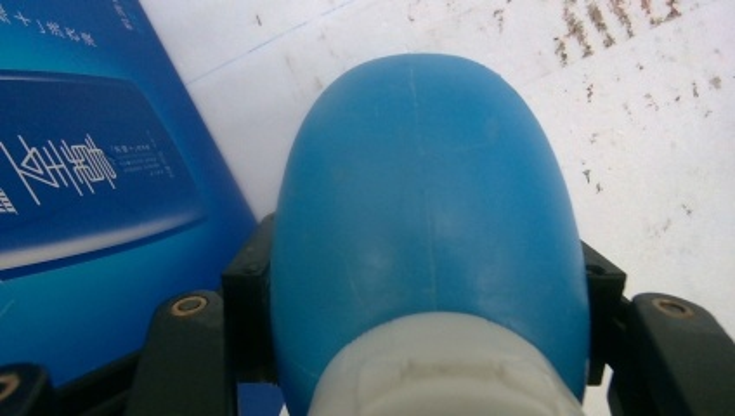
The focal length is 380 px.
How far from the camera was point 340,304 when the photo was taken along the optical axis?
0.066 metres

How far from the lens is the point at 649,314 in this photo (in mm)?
66

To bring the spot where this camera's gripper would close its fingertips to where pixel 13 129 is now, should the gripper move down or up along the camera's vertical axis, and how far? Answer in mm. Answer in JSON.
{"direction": "up", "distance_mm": 29}

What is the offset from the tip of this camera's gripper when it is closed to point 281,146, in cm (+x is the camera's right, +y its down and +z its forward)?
(-5.9, -4.3, 10.1)

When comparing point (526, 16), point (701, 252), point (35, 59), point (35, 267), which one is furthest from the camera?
point (701, 252)

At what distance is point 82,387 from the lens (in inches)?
2.46

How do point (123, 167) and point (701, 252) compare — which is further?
point (701, 252)

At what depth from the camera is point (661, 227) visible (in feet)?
0.704

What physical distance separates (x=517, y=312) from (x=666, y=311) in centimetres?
2.8

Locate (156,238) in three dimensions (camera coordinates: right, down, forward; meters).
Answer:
(-0.078, 0.011, 0.138)

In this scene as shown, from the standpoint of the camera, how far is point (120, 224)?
125 millimetres

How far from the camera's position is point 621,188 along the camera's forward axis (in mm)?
211

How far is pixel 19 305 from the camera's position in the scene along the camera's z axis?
8.7cm

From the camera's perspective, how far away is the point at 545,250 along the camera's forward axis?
0.071 m

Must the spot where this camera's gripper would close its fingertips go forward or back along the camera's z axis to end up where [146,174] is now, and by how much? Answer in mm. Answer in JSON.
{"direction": "forward", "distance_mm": 33}

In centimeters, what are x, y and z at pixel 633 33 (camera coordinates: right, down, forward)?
(13.7, -9.0, 19.3)

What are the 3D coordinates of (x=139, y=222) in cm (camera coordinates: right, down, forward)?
(-8.1, 0.5, 13.3)

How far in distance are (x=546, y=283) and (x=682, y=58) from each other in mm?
202

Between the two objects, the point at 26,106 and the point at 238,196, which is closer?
the point at 26,106

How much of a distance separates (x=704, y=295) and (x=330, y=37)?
264 millimetres

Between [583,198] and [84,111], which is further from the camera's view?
[583,198]

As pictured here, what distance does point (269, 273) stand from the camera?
0.261 feet

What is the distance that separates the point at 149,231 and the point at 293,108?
105 mm

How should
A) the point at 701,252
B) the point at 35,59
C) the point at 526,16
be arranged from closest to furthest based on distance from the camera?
the point at 35,59, the point at 526,16, the point at 701,252

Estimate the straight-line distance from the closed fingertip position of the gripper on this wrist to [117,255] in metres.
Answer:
0.090

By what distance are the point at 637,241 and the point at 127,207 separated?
25.7 cm

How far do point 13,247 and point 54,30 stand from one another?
0.087 meters
